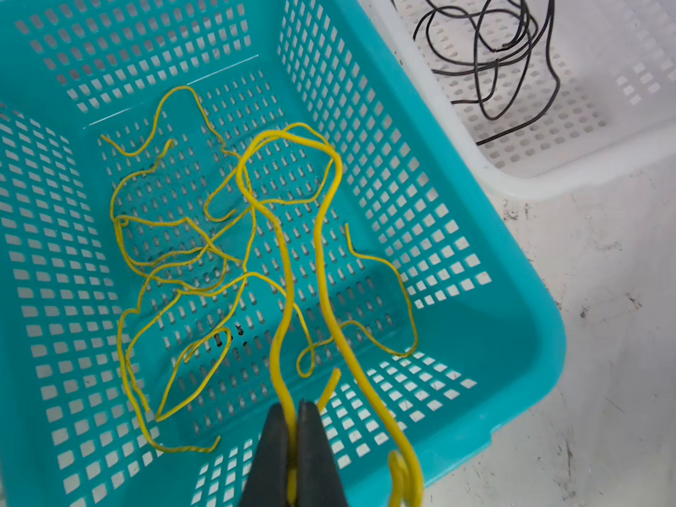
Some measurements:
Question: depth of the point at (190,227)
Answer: 27.1 centimetres

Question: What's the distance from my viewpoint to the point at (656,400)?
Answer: 29.3 centimetres

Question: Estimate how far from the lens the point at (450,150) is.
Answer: 19.6 centimetres

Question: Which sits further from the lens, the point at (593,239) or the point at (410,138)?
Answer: The point at (593,239)

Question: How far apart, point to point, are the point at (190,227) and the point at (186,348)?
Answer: 9.1 centimetres

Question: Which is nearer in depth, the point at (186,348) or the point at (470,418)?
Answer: The point at (470,418)

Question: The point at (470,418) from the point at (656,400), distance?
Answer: 21.3 centimetres

